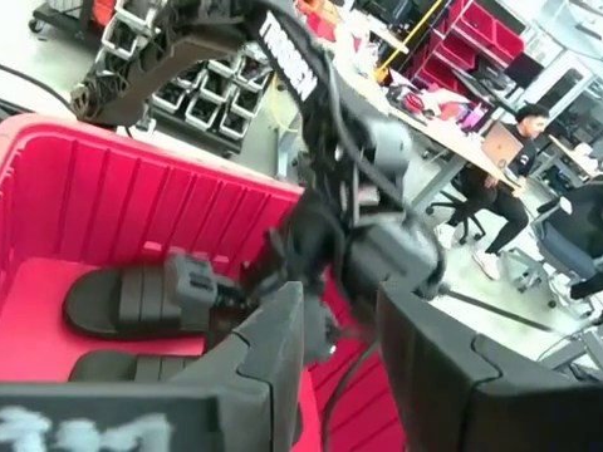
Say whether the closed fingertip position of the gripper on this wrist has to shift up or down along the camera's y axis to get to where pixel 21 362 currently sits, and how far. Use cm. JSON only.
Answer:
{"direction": "down", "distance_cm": 12.6}

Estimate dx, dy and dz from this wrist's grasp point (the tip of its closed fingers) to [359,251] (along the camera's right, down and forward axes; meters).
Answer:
(0.033, 0.000, 0.191)

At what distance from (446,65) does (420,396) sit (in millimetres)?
5023

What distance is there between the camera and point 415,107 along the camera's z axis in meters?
2.729

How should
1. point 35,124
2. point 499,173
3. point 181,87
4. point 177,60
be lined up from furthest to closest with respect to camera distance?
point 499,173, point 181,87, point 177,60, point 35,124

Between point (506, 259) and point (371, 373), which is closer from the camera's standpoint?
point (371, 373)

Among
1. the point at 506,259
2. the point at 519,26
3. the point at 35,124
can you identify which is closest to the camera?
the point at 35,124

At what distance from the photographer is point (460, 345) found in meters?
0.069

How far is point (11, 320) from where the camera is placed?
1.484 ft

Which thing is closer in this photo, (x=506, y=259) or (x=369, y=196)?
(x=369, y=196)

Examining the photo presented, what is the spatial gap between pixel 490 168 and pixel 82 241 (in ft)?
9.422

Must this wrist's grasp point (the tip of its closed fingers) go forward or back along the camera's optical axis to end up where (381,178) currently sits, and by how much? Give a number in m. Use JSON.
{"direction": "forward", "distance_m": 0.204}

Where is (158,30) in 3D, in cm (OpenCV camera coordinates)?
(-16.2, -22.2, 46.2)

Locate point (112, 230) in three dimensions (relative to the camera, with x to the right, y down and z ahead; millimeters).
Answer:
(-239, 5, 512)

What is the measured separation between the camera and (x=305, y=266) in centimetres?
33.2

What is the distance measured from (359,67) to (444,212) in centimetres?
168.5

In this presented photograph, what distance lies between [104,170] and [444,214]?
355.8cm

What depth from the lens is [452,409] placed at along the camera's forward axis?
0.211 ft

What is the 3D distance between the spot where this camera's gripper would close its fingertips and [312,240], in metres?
0.216

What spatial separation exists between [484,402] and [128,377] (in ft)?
1.529

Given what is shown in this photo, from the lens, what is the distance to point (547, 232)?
3.626m

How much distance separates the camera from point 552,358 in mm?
2575

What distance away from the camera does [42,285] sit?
49.7 cm

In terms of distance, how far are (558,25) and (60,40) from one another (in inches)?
226.01

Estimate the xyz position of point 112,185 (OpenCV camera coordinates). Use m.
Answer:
(-0.219, -0.047, 0.469)

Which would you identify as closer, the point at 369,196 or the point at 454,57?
the point at 369,196

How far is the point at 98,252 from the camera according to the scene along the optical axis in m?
0.533
